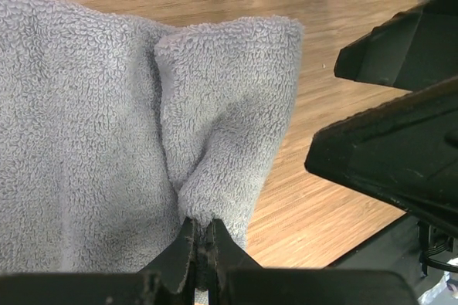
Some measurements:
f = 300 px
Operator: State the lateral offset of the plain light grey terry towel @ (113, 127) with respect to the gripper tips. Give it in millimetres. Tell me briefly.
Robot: 36 mm left.
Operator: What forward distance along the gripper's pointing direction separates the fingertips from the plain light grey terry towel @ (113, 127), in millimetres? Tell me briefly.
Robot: 16 mm in the pointing direction.
